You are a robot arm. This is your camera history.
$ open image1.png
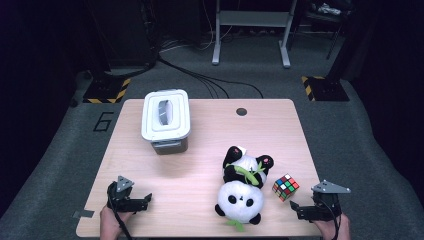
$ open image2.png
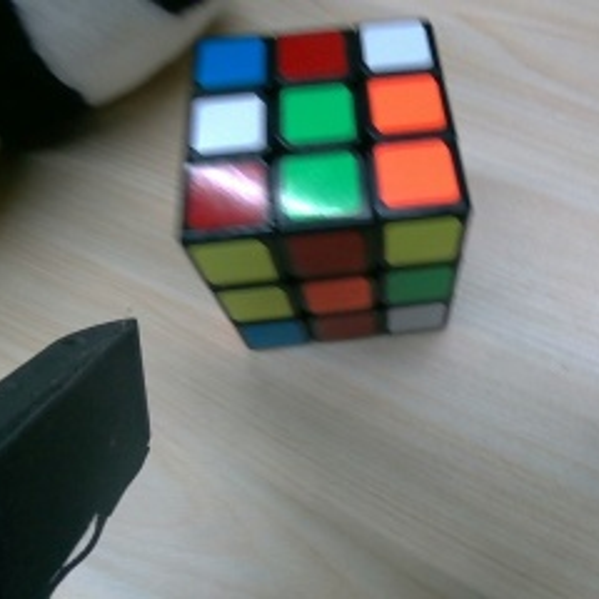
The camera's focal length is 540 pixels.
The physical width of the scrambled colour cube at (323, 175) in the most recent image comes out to 5 cm.
